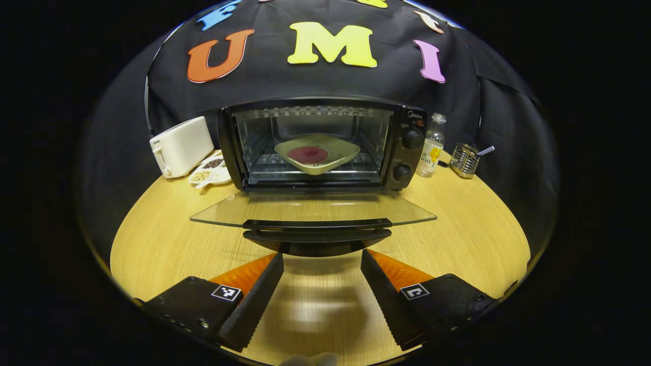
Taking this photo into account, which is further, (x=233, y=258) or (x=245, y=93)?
(x=245, y=93)

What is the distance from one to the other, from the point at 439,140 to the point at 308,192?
1.030 ft

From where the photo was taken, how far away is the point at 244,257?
18.0cm

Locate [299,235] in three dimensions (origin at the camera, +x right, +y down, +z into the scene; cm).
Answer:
(-1.9, 4.4, 12.1)

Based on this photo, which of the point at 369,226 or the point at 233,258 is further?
the point at 233,258

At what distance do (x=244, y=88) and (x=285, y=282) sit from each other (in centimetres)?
62.5

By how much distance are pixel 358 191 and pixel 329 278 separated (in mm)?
166

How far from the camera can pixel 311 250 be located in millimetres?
122

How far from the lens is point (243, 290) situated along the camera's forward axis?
74 mm

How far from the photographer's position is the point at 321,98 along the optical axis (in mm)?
183

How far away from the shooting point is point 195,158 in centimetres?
35.7

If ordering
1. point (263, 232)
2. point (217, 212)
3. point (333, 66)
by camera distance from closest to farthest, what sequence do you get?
point (263, 232) → point (217, 212) → point (333, 66)

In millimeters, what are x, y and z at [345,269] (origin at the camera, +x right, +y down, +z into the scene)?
(26, 116, 174)

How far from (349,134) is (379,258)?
374 millimetres

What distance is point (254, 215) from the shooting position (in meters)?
0.247

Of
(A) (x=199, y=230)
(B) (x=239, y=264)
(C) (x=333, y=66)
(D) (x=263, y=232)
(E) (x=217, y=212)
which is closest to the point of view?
(D) (x=263, y=232)

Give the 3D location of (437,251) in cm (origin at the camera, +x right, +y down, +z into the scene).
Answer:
(16.9, 11.1, 18.1)

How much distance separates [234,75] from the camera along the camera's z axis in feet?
1.239

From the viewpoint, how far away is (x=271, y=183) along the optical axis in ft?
0.868

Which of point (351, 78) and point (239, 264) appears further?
point (351, 78)

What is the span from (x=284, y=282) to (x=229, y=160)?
0.730 ft

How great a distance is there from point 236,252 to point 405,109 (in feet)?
1.082

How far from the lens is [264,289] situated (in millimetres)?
88
